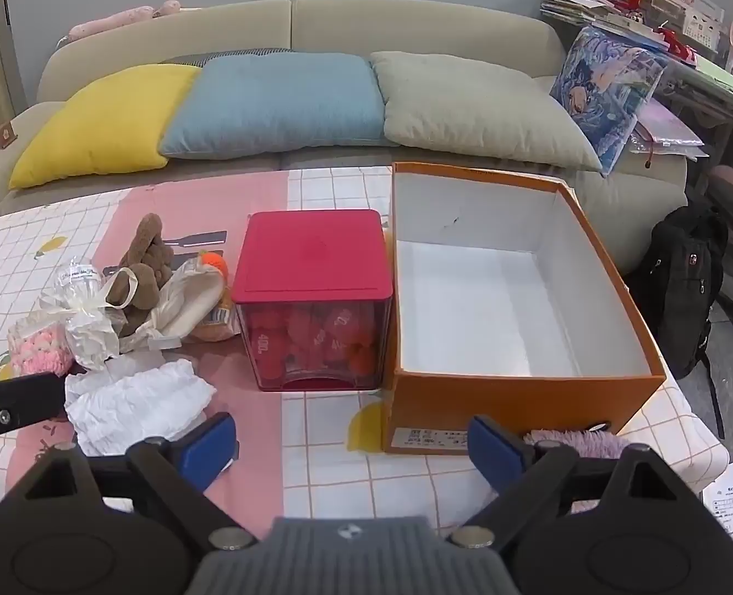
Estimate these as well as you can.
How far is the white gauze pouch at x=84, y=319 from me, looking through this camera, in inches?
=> 11.5 inches
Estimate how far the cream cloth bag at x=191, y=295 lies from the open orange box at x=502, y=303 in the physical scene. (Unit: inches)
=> 13.5 inches
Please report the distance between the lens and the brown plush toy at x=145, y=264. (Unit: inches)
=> 14.9 inches
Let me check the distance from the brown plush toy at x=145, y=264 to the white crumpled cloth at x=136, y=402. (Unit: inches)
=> 5.8 inches
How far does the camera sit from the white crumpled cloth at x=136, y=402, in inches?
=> 11.8 inches
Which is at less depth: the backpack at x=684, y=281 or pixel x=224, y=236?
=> pixel x=224, y=236
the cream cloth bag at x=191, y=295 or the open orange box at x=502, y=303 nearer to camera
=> the cream cloth bag
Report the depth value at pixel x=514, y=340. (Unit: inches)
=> 17.1 inches
